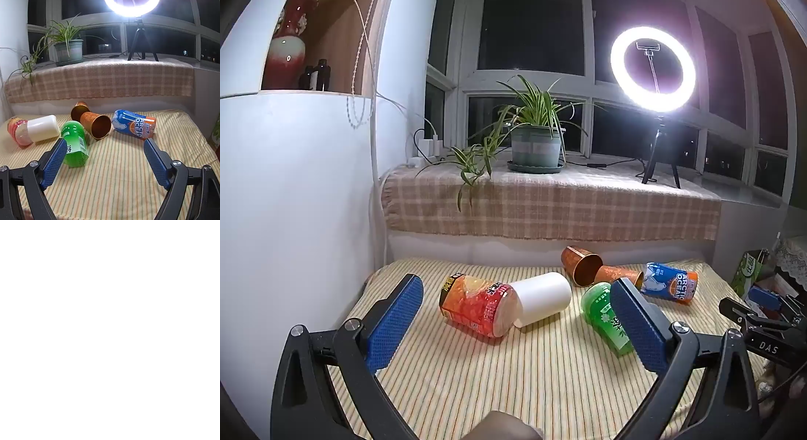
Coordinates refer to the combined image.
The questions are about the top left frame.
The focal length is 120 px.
The front-to-back separation from the bed seen at (127, 172) back to point (12, 143) is 68 mm.
Relative to the camera, point (147, 35) sits at a depth of 404 mm.
From the green cup seen at (74, 143) to the bed seen at (127, 172) it is 131 mm.
In camera coordinates, point (138, 159) has a depth of 261 mm.
The green cup seen at (74, 143) is at a depth of 244 mm.
From the lens, point (178, 42) is about 950 mm away.
